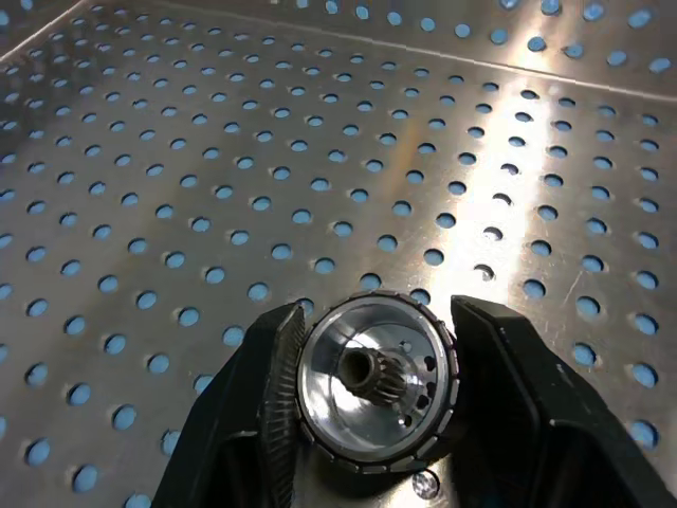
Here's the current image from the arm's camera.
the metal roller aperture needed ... 35 mm
